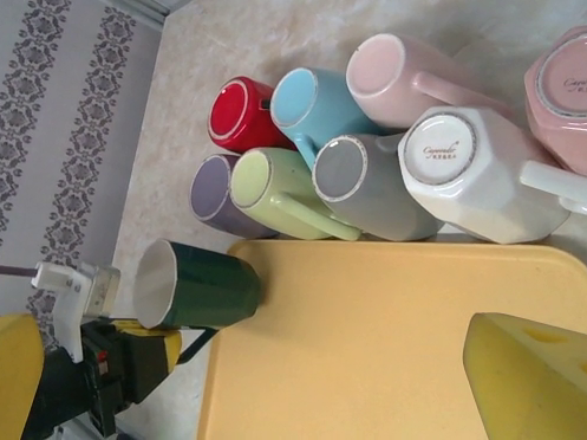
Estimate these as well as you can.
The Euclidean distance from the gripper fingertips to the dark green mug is 34.7 cm.
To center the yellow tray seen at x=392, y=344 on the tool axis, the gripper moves 11.7 cm to the right and 22.8 cm down.
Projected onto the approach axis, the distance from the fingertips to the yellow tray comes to 20.7 cm.
